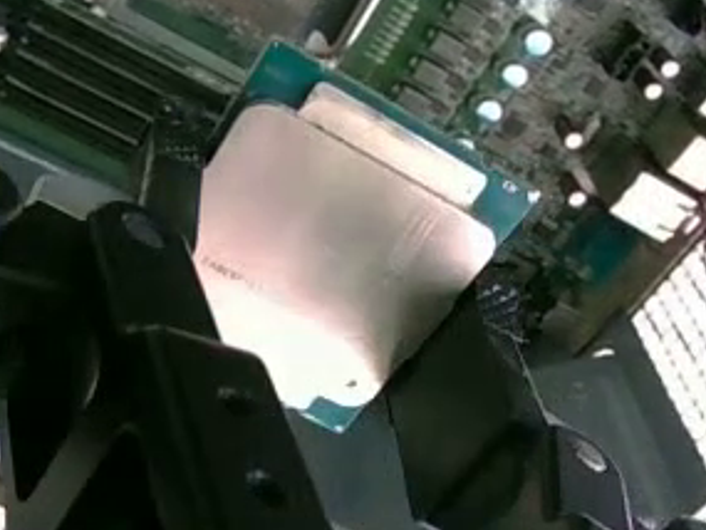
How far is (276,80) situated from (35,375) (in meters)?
0.055

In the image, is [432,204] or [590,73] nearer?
[432,204]

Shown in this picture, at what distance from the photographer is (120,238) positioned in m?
0.105

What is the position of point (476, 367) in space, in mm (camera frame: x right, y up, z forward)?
(17, -15, 141)

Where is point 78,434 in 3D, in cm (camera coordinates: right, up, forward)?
(-2.6, -1.6, 9.2)

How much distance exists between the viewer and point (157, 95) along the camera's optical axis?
32.2cm

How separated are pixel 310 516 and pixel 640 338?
0.873ft

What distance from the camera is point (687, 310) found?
313 millimetres

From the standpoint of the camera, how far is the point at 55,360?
0.339ft

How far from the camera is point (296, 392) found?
15.5 cm

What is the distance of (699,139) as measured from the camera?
31.5cm

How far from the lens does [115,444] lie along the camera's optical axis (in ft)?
0.280

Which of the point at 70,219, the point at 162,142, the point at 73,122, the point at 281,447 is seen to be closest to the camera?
the point at 281,447

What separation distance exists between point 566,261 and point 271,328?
233mm

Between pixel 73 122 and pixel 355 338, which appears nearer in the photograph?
pixel 355 338

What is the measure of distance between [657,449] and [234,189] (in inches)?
7.78

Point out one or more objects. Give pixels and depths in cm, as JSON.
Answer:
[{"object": "cpu", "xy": [340, 234], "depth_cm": 14.2}]

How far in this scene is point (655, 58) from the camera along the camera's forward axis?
0.326 meters
